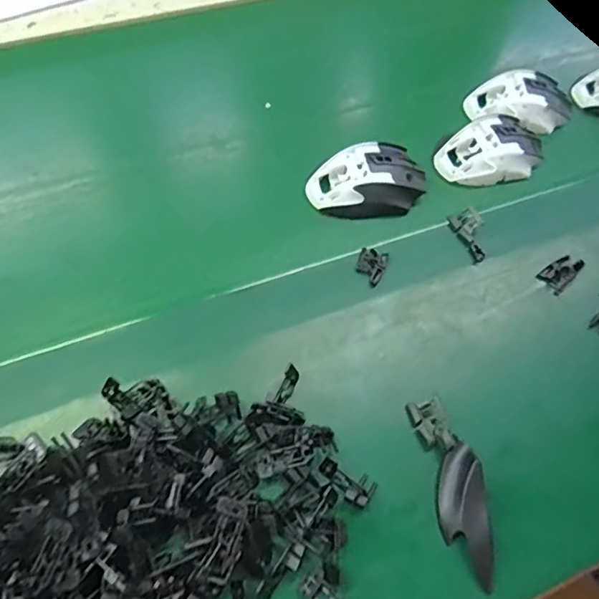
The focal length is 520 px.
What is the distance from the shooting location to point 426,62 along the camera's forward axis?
781mm

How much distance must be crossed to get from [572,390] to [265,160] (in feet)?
1.94

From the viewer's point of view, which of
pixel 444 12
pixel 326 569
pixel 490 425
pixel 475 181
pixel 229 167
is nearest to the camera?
pixel 326 569

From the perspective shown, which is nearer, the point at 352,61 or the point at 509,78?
the point at 509,78

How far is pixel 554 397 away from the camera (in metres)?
0.43

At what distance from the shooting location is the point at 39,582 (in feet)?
1.01

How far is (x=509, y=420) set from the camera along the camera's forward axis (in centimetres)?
41.6

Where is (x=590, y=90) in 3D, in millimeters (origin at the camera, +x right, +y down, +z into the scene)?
(331, -238, 589)

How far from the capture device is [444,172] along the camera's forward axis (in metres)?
0.53

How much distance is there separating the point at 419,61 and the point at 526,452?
60.7 cm

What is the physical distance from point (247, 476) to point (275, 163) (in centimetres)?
59.6

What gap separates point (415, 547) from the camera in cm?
37.2

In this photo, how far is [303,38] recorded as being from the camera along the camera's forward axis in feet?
2.40

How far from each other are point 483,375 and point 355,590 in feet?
0.64

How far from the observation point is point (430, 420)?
403 mm

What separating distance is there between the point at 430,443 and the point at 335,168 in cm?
26.8

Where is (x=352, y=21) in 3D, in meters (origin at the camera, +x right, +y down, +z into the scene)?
(0.074, -0.391, 0.726)

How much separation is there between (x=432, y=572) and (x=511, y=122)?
0.43 meters

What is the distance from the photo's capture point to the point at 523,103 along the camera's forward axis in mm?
550

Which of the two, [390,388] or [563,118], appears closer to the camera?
[390,388]

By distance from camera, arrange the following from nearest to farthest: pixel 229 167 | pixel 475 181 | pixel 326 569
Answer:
1. pixel 326 569
2. pixel 475 181
3. pixel 229 167

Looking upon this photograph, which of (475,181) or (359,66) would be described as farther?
(359,66)

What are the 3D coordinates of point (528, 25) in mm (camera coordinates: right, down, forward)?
(334, -399, 753)
